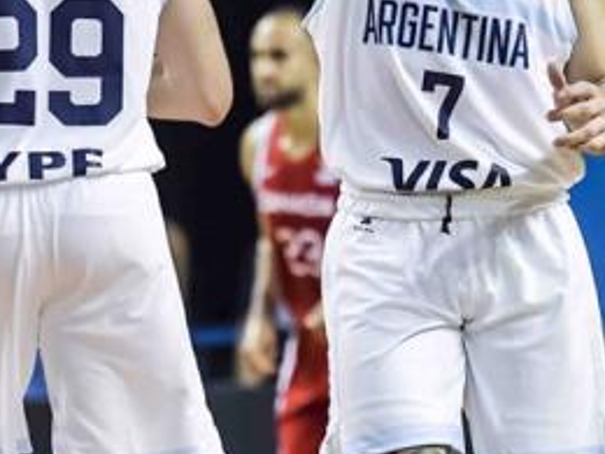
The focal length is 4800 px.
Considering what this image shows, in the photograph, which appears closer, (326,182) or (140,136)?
(140,136)

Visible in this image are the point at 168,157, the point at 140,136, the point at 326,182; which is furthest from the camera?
the point at 168,157

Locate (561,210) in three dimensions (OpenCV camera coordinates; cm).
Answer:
(55, -3, 1018)

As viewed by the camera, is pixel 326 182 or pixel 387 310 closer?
pixel 387 310

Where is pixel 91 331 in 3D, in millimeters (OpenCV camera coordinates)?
(-423, 210, 9638)

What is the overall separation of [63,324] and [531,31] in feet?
3.93

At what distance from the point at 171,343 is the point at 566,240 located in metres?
0.95

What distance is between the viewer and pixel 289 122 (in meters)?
14.7

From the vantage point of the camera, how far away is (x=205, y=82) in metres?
10.1

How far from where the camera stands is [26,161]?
9554 millimetres

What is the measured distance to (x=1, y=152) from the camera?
956 centimetres

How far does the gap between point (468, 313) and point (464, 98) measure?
0.44 meters

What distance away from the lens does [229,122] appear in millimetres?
22964

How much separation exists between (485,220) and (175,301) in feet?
2.27

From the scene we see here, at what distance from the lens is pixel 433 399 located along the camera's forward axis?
982 centimetres

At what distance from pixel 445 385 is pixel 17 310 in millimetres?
926

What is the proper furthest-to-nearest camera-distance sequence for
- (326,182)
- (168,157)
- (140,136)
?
(168,157) > (326,182) > (140,136)

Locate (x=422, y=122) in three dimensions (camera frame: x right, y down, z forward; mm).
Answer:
(248, -217, 9959)

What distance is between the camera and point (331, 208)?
569 inches

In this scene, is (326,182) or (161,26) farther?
(326,182)

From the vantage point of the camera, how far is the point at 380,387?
387 inches

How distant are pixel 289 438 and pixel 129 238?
4978mm

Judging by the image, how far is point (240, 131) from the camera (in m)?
22.9
